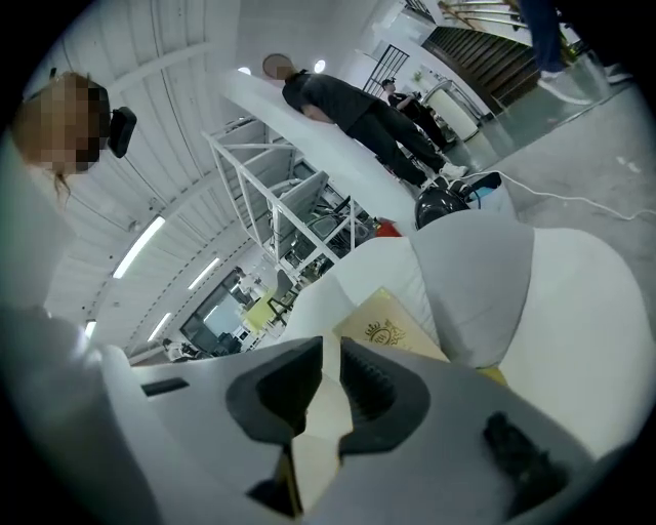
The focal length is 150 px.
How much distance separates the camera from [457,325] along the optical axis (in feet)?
0.850

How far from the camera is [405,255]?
36.9 cm

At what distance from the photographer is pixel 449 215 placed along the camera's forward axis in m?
0.301

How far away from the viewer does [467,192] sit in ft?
1.949

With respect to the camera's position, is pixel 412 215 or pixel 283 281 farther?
pixel 283 281

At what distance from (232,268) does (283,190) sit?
4.680m

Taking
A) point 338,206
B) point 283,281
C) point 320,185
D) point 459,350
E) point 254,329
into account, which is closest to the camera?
point 459,350

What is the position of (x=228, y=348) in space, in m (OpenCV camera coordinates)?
(-3.605, 3.037, 4.463)

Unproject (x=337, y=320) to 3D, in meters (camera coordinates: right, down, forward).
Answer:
(0.020, 0.164, 0.418)

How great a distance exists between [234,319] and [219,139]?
5.593m

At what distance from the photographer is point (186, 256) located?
317.7 centimetres

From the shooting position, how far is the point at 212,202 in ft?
9.193

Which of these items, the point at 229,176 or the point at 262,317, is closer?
the point at 229,176

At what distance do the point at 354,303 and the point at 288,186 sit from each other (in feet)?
3.957

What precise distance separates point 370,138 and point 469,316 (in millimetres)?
1119

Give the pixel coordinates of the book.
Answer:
(388, 327)

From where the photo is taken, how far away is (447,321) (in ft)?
0.919

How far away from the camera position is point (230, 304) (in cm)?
491.2
